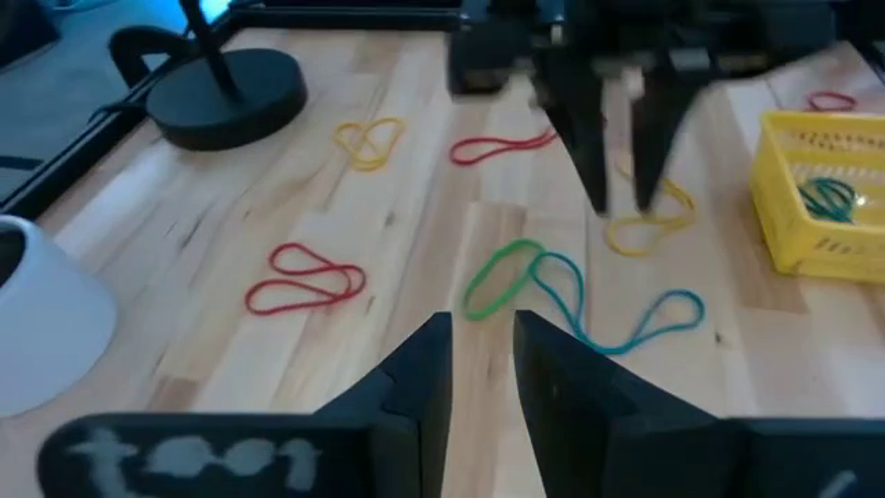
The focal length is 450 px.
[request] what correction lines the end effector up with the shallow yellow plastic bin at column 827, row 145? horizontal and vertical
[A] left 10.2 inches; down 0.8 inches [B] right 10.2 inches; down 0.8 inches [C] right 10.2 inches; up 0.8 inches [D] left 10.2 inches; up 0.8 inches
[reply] C
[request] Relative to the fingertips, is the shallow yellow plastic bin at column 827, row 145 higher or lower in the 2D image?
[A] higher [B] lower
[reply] A
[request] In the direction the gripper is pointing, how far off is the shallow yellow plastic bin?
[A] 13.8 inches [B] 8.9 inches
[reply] B
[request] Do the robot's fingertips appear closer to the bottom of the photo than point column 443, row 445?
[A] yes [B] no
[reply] B
